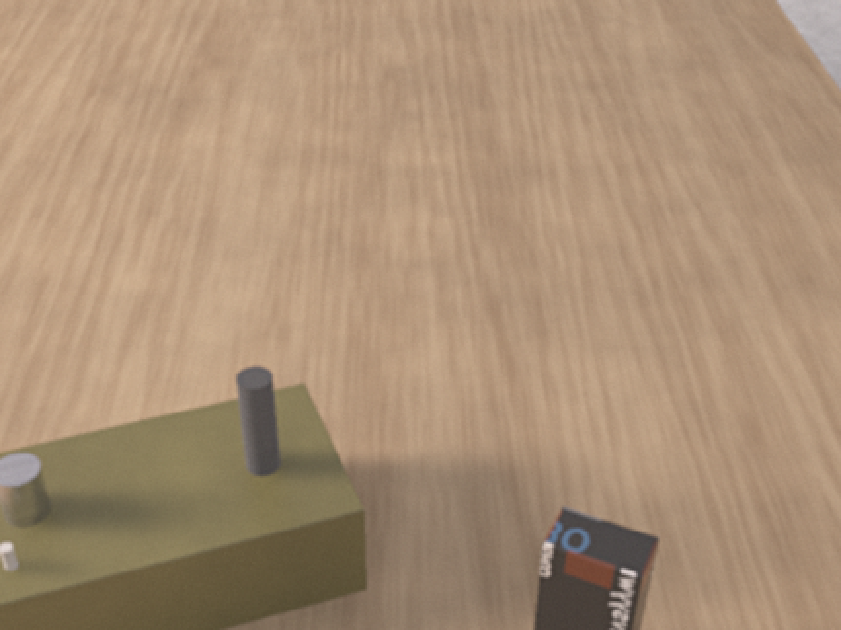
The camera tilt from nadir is 54°.
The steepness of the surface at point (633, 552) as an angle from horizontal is 0°.
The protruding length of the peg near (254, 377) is 4 cm.
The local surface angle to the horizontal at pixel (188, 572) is 90°.
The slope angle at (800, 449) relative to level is 0°.
